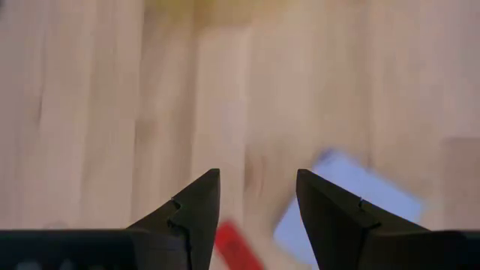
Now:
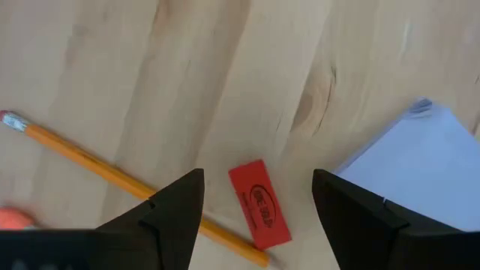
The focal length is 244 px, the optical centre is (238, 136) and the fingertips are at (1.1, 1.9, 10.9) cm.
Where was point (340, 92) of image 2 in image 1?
[270, 158]
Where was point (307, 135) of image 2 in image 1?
[255, 194]
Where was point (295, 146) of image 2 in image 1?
[249, 204]
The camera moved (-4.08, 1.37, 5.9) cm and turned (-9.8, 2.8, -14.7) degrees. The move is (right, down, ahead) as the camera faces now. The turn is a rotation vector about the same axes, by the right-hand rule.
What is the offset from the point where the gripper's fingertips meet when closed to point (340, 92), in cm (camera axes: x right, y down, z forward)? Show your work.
Same point in image 1: (270, 158)
Lens distortion: small
Without the rotation = (270, 158) rotated by (9.8, -2.8, 14.7) degrees = (257, 122)
Shift in x = 257 - 340 = -83 px
Pixels from centre = 257 - 238 = 19 px
Depth = (focal length * move right - pixels from centre * move ahead) / shift = (244 * (-4.08) - 19 * 5.9) / (-83) = (-995.52 - 112.1) / (-83) = -1107.62 / (-83) = 13.3 cm
Right of the camera = (x - centre x) * depth / focal length = (340 - 238) * 13.3 / 244 = 5.6 cm
Down from the camera = (y - centre y) * depth / focal length = (92 - 136) * 13.3 / 244 = -2.4 cm
From the fingertips = (right, down, depth) - fingertips = (5.6, -2.4, 13.3) - (1.1, 1.9, 10.9) = (4.5, -4.3, 2.4) cm
If I closed now, would that point be between the fingertips? no
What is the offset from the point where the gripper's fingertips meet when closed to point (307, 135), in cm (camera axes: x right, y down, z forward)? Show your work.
Same point in image 1: (255, 194)
Lens distortion: small
Without the rotation = (255, 194) rotated by (9.8, -2.8, 14.7) degrees = (233, 152)
Shift in x = 233 - 307 = -74 px
Pixels from centre = 233 - 238 = -5 px
Depth = (focal length * move right - pixels from centre * move ahead) / shift = (244 * (-4.08) - (-5) * 5.9) / (-74) = (-995.52 - (-29.5)) / (-74) = -966.02 / (-74) = 13.1 cm
Right of the camera = (x - centre x) * depth / focal length = (307 - 238) * 13.1 / 244 = 3.7 cm
Down from the camera = (y - centre y) * depth / focal length = (135 - 136) * 13.1 / 244 = -0.1 cm
From the fingertips = (right, down, depth) - fingertips = (3.7, -0.1, 13.1) - (1.1, 1.9, 10.9) = (2.6, -2.0, 2.2) cm
If I closed now, would that point be between the fingertips? no
